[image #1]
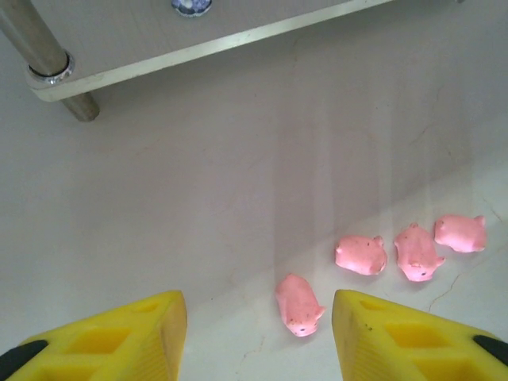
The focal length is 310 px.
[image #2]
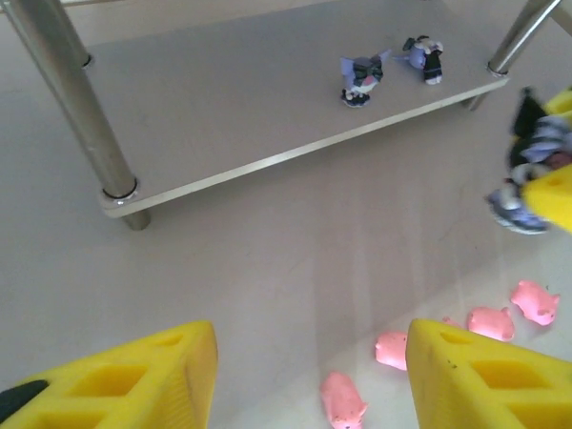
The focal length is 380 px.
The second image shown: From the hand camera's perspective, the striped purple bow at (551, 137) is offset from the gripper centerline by 3 cm up.
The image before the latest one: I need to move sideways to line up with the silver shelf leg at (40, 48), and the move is 14 cm to the left.
